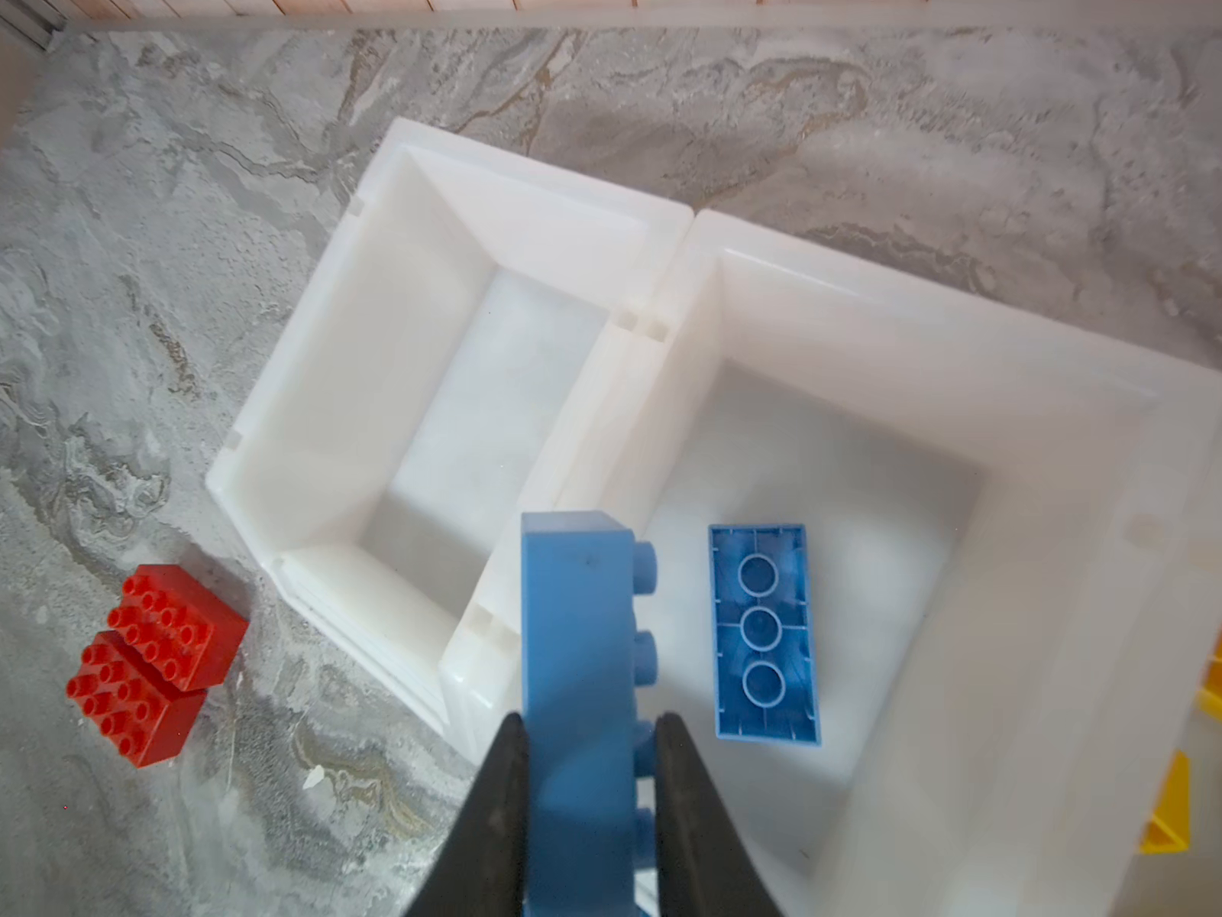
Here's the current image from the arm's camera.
Assuming grippers parked at each side edge of the image and the closer one picks things up, will the right gripper pick up the red lego seen at (145, 714)?
=> no
Viewed upside down, would the blue lego seen at (761, 562) look lower in the photo than the red lego seen at (145, 714)?
=> yes
Would denying that the blue lego seen at (761, 562) is to the right of the red lego seen at (145, 714) be a mistake?
=> yes
